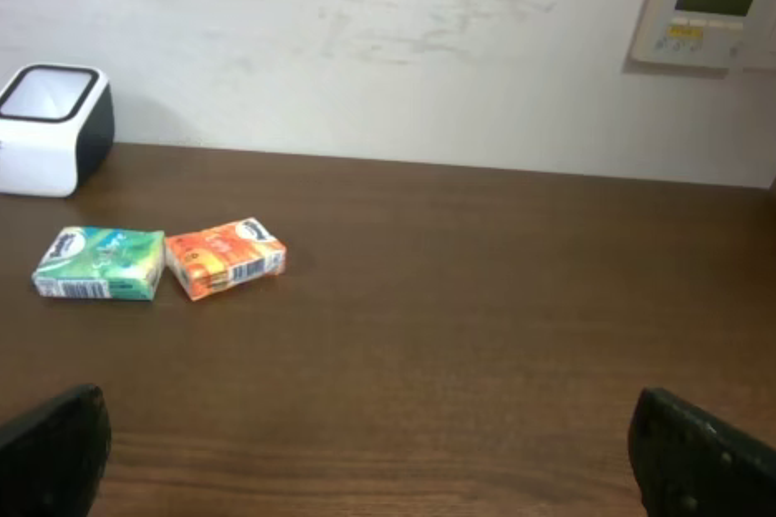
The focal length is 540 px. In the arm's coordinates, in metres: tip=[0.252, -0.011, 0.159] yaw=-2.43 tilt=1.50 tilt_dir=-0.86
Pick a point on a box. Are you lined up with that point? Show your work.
Box: pixel (218, 257)
Where the gripper would land, going straight down: below the image
Offset right in the image ≈ -0.097 m
Offset up in the image ≈ 0.257 m
Image right, in the arm's axes = (cos(yaw), sin(yaw)) = (cos(-2.43), sin(-2.43)) = (-0.757, -0.653)
Image up, in the arm's axes = (-sin(yaw), cos(yaw)) = (0.653, -0.757)
Move = offset right × image right + offset up × image up = -0.097 × (-0.757, -0.653) + 0.257 × (0.653, -0.757) = (0.241, -0.131) m
Target = tip + move = (0.252, -0.011) + (0.241, -0.131) = (0.493, -0.142) m
Distance to move = √(0.241² + (-0.131)²) = 0.274 m
Lined up (within 0.02 m)? 0.274 ≥ 0.02, so no
